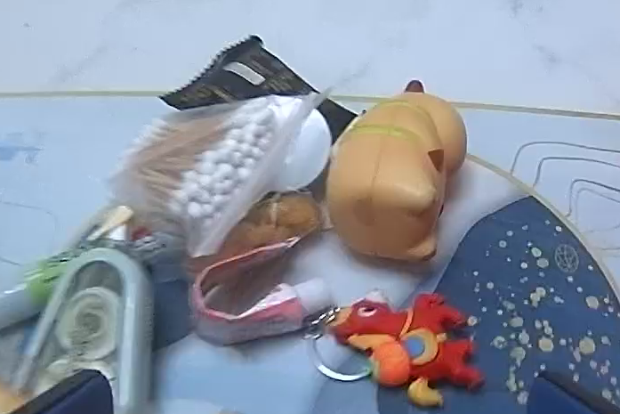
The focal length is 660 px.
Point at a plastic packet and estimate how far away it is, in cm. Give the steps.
Location: (196, 170)
Edge pixels: (150, 226), (262, 97)
Size in the image = sqrt((262 - 150)^2 + (226 - 97)^2) = 171 px
Real size ≈ 6.5 cm
Distance = focal length * real size / size in the image = 660 * 6.5 / 171 = 25.1 cm
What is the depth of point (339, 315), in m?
0.243
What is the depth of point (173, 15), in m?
0.370
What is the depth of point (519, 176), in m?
0.289
